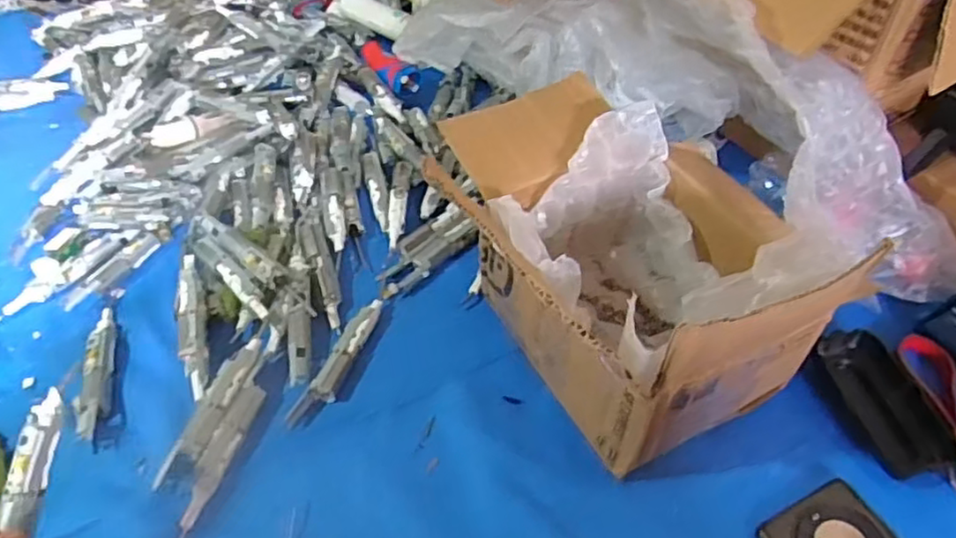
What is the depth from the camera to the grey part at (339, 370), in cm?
52.8
